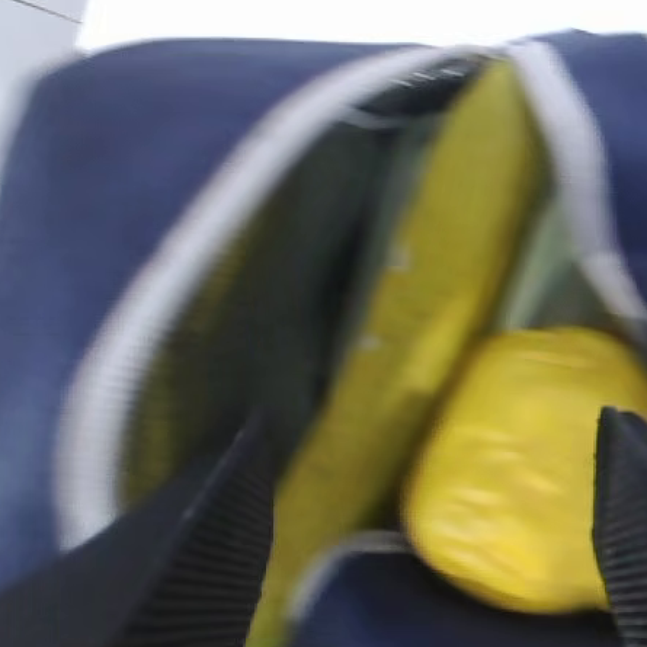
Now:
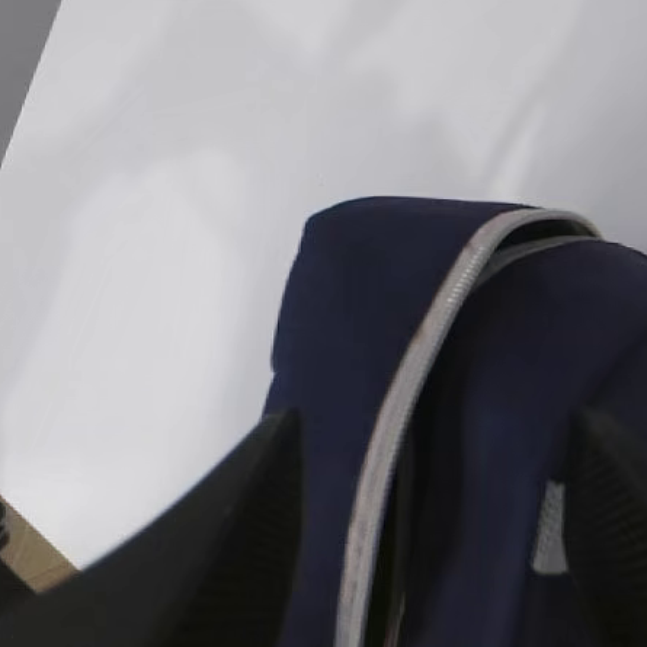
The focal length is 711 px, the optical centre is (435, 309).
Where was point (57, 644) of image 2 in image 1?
on the gripper
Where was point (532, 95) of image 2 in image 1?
out of view
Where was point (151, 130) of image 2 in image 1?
out of view
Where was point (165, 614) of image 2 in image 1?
on the gripper
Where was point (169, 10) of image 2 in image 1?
out of view
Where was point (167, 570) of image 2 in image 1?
on the gripper
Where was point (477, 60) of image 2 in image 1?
out of view
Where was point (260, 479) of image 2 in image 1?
on the gripper
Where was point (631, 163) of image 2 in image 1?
out of view
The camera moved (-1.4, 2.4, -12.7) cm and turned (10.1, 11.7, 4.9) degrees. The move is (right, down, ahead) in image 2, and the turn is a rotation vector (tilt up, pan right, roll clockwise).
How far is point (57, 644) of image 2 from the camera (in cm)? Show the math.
Same point in image 1: it moves with the camera, so can't triangulate
Estimated depth ≈ 6.0 cm
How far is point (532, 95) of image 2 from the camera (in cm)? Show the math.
Same point in image 1: out of view, so can't triangulate
Estimated depth ≈ 42.5 cm
